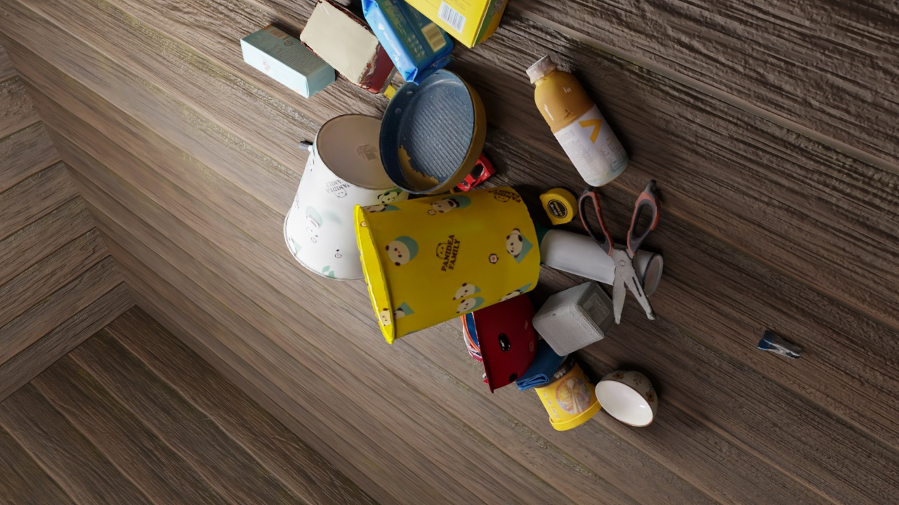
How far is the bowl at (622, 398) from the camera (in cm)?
117.7
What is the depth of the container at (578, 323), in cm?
112.1
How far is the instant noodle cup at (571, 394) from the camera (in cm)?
126.4
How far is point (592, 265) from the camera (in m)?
0.996
